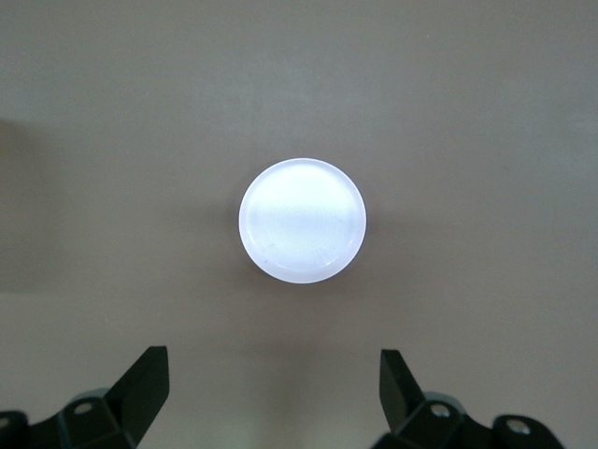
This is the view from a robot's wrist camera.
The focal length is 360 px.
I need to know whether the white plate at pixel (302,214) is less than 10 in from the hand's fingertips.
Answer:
no
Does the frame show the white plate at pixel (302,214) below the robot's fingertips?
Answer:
no
